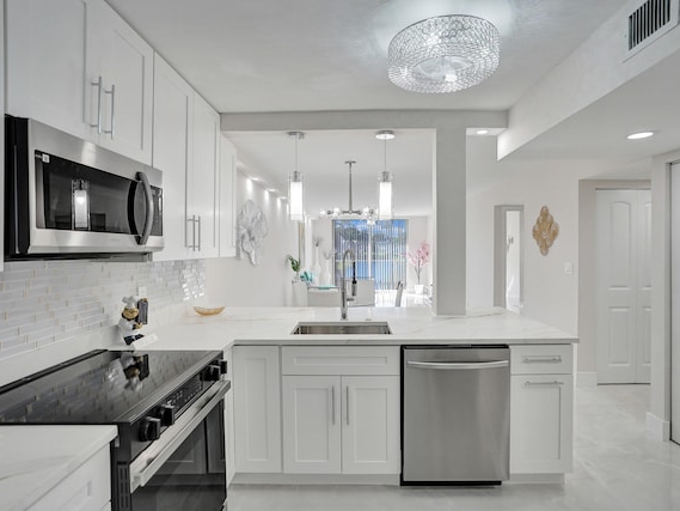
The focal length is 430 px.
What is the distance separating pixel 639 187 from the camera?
4.10 meters

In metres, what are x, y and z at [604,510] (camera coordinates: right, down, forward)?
(1.36, 1.31, 2.19)

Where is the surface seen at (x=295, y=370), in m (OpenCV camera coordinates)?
(-0.24, 0.63, 2.36)

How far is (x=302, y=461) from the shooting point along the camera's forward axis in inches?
93.6

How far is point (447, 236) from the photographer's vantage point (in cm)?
297

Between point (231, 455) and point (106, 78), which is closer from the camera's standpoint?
point (106, 78)

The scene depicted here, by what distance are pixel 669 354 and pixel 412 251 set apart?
9530mm

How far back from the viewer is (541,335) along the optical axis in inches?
92.9

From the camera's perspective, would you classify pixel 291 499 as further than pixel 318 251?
No

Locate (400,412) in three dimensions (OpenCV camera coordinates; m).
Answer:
(0.33, 0.86, 2.36)

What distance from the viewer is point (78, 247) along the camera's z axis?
4.44 ft

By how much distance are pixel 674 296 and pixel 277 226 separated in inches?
215

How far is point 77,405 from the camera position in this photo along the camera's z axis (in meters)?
1.35

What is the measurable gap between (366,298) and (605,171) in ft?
13.9

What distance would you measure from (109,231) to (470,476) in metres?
2.15

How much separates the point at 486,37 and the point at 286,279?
6596 millimetres

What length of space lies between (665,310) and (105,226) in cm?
347

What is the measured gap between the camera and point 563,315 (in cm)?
447

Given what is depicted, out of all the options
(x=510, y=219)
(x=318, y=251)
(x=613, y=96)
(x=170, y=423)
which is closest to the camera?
(x=170, y=423)

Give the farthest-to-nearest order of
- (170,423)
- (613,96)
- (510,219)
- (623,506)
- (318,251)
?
(318,251)
(510,219)
(623,506)
(613,96)
(170,423)

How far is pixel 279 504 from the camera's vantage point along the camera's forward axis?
2279 millimetres

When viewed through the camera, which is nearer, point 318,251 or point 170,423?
point 170,423

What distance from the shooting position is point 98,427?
119 centimetres
